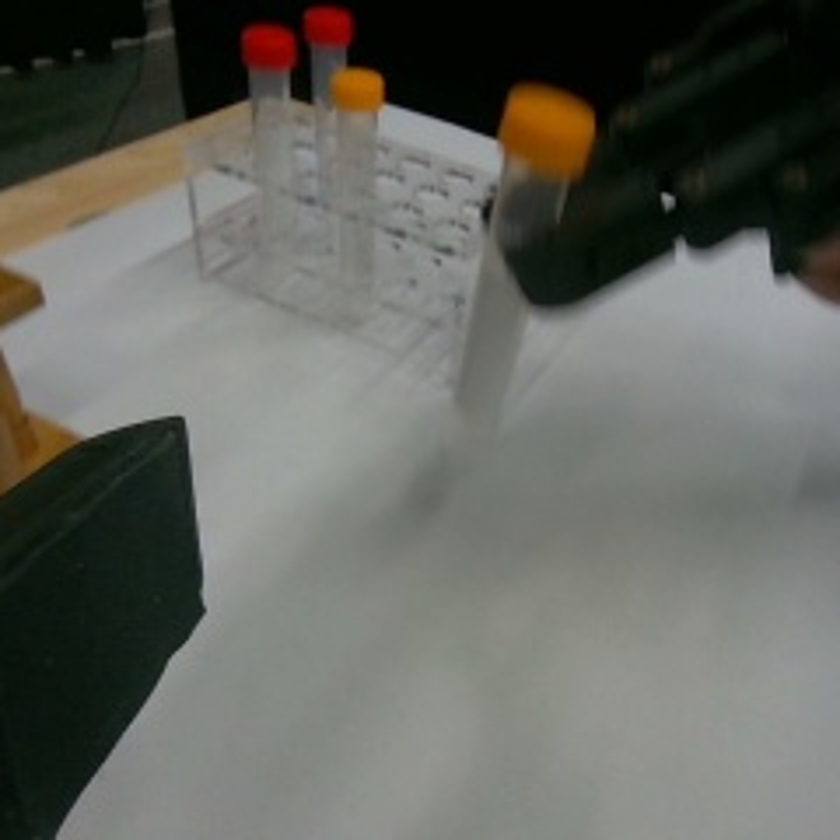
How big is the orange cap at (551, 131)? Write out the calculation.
Physical size ~ 2.0 cm
Edge pixels: (502, 115), (589, 144)
Apparent size = sqrt((589 - 502)**2 + (144 - 115)**2) = 92 px
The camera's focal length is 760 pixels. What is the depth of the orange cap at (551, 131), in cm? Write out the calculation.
Depth = focal length * physical size / apparent size = 760 * 2.0 / 92 = 16.5 cm
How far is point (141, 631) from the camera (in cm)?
7.6
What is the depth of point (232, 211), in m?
0.382
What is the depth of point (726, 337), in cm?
41.8
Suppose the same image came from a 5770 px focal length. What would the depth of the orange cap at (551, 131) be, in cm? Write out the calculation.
Depth = focal length * physical size / apparent size = 5770 * 2.0 / 92 = 125.4 cm
